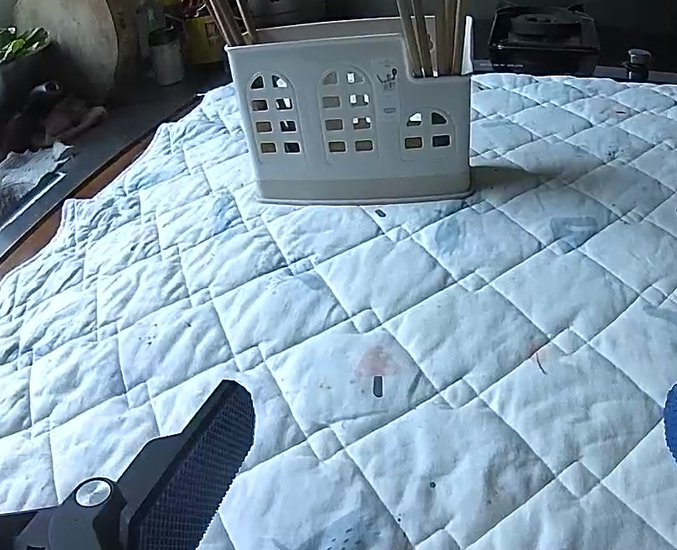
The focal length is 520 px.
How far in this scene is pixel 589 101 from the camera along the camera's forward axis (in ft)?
1.798

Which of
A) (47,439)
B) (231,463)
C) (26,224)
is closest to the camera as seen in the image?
(231,463)

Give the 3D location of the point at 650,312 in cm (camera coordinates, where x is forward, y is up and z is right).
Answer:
(27.9, -2.6, 19.1)

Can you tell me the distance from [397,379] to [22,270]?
0.381 metres

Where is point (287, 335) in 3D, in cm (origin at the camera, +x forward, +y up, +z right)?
(32.1, -3.7, -3.2)

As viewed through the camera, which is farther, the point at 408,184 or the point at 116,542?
the point at 408,184

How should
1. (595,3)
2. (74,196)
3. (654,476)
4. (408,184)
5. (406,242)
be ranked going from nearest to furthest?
(654,476) → (406,242) → (408,184) → (74,196) → (595,3)

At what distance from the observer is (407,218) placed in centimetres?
40.4

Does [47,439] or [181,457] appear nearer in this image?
[181,457]

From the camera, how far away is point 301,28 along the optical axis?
16.02 inches

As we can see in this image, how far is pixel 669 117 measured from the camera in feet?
1.616

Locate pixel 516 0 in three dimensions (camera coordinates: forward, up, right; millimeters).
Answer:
(1014, 632, 385)

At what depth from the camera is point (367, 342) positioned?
306 mm

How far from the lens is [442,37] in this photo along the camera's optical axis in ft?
1.069

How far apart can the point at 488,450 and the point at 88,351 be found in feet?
0.892

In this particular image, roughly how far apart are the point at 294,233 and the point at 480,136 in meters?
0.233

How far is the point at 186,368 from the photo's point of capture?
31.1cm

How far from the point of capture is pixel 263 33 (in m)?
0.412

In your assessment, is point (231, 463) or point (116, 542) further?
point (231, 463)

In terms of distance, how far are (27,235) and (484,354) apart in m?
0.543

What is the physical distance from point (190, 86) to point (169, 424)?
2.551 ft

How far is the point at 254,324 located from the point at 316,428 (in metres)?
0.093

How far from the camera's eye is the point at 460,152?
1.301ft
